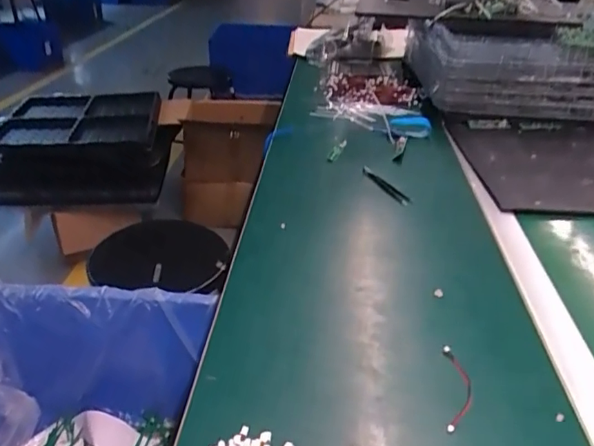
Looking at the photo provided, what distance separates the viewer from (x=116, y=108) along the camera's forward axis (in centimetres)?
165.8

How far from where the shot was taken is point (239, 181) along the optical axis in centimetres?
151.6

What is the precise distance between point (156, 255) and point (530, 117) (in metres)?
0.785

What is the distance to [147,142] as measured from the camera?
152.3cm

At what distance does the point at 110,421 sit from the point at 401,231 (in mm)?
578

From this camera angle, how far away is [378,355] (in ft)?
1.681

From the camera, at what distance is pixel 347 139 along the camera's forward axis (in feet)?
3.131

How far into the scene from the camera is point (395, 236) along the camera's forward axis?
2.342 feet

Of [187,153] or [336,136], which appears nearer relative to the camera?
[336,136]

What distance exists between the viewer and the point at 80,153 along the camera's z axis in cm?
141.5

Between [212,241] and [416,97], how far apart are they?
55.8 cm

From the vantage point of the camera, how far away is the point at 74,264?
1.497 metres

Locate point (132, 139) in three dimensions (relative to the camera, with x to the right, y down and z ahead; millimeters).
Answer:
(-463, -234, 1399)

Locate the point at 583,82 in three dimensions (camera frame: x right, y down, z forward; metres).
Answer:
(0.536, -0.264, 1.003)

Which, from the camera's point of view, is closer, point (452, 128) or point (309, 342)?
point (309, 342)

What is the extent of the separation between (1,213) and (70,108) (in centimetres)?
39.3

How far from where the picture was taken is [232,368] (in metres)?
0.491

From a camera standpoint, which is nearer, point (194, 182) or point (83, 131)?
point (83, 131)

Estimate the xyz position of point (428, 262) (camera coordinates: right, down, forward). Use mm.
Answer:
(165, 49, 657)

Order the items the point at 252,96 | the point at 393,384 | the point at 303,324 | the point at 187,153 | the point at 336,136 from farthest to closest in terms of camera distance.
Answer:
the point at 252,96 > the point at 187,153 > the point at 336,136 > the point at 303,324 > the point at 393,384

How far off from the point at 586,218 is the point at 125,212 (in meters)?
1.147

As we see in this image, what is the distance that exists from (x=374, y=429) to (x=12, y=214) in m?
1.353

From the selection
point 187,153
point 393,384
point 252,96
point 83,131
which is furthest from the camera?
point 252,96
